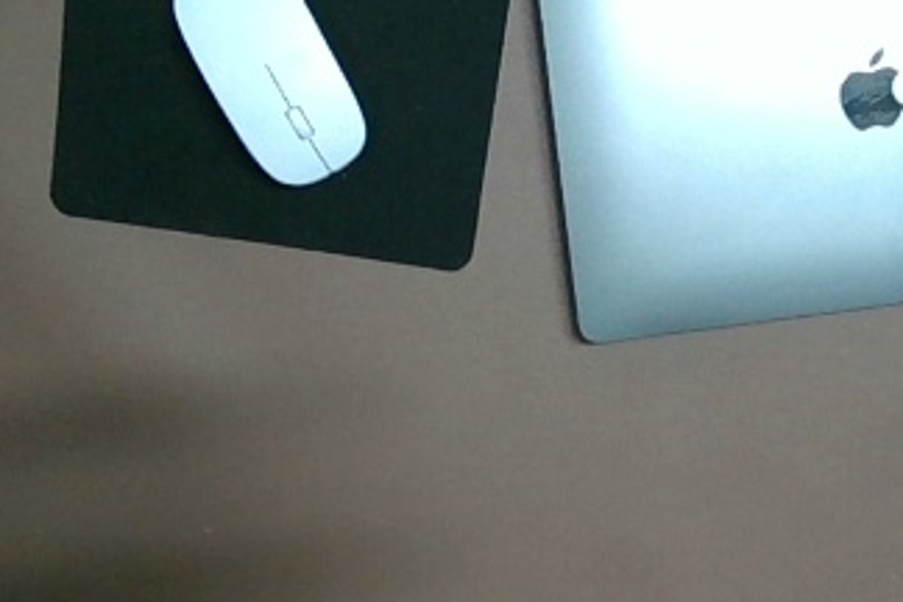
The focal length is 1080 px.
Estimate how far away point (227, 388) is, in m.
0.542
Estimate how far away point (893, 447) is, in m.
0.558
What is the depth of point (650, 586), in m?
0.569
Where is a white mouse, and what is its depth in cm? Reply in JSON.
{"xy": [260, 51], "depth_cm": 48.8}
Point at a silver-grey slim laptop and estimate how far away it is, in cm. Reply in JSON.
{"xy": [857, 85], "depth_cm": 51.4}
